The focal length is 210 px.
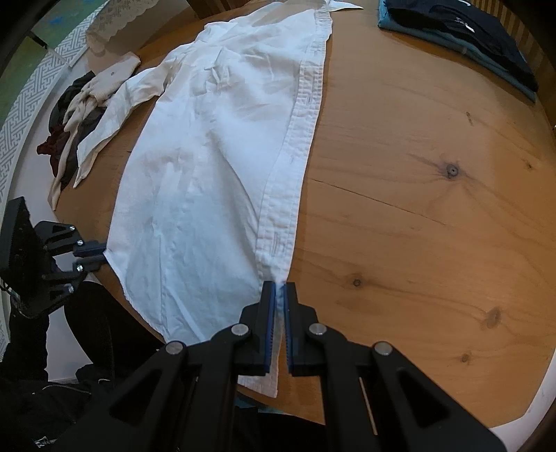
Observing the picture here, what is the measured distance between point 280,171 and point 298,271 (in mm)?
61

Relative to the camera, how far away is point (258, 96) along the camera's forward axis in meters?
0.150

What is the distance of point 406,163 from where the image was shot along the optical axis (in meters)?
0.115

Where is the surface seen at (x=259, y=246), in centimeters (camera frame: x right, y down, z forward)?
(-1.0, 0.9, 11.7)

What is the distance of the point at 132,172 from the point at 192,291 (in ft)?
0.467

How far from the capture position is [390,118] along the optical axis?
123mm

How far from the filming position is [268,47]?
15.4 cm

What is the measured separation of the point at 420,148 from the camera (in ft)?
0.373

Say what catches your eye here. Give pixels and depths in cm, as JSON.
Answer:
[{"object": "round wooden bench", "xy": [417, 209], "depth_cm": 11.0}, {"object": "white shirt", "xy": [215, 167], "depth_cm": 13.8}]

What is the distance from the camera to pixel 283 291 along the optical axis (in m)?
0.110

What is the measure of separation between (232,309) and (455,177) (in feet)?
0.558

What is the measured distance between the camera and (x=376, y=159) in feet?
0.399

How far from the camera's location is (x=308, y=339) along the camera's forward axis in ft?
0.245

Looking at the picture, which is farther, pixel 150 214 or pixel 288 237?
pixel 150 214

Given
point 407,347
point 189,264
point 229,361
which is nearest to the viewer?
point 229,361

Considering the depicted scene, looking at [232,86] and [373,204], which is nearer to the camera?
[373,204]

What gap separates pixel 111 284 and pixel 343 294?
0.776 feet

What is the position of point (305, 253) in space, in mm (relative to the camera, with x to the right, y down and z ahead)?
(16, 14, 126)
